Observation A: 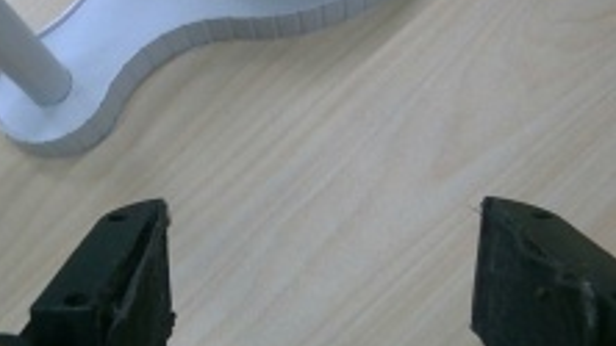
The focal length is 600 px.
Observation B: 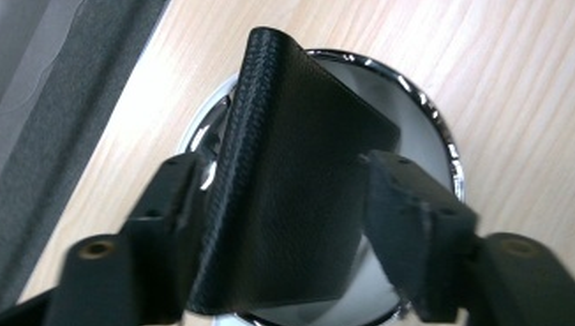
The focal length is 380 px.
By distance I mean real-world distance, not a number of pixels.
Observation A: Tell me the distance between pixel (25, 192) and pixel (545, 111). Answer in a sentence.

It comes to 223 millimetres.

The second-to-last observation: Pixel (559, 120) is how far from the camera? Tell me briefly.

Approximately 247 millimetres.

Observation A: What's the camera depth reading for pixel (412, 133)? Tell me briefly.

Close to 251 millimetres.

